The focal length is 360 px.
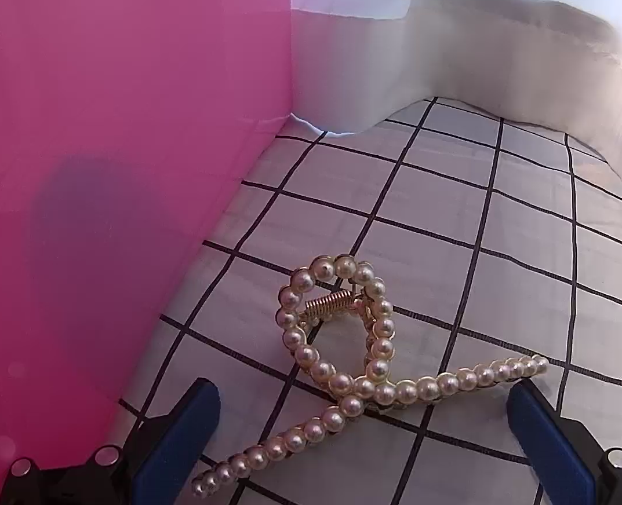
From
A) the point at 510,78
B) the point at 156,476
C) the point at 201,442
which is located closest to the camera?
the point at 156,476

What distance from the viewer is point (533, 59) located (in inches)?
6.30

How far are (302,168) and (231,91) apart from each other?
57mm

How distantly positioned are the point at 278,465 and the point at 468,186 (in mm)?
146

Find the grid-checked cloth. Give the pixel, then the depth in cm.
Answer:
[508, 253], 13.3 cm

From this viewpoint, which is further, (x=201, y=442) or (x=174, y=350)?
(x=174, y=350)

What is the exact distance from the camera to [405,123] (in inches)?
7.61

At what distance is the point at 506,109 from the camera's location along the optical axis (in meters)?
0.193

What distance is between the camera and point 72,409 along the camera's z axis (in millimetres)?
89

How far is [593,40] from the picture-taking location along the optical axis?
0.129 metres

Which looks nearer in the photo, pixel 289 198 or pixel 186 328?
pixel 186 328

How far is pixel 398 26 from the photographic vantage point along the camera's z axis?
0.493 ft

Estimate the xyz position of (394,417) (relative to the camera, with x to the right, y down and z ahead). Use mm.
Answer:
(26, 53, 104)

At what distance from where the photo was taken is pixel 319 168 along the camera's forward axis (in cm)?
17.5

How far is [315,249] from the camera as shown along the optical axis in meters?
0.145

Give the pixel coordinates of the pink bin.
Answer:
[74,126]

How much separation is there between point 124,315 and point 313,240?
0.081m

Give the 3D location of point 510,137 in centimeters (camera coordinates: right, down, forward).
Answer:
(11.6, -7.2, 18.1)

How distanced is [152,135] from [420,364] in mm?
116
